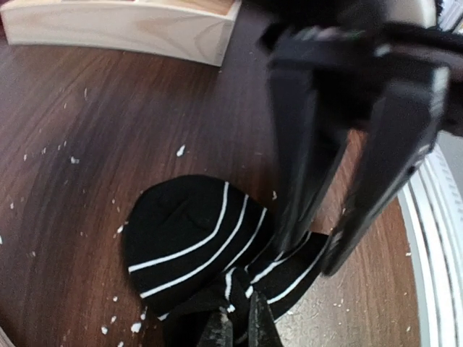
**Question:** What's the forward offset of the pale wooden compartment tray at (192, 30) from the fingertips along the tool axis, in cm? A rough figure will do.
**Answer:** 16 cm

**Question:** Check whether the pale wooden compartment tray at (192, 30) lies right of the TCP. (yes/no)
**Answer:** No

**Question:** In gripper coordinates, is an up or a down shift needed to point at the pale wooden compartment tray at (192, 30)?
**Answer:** Up

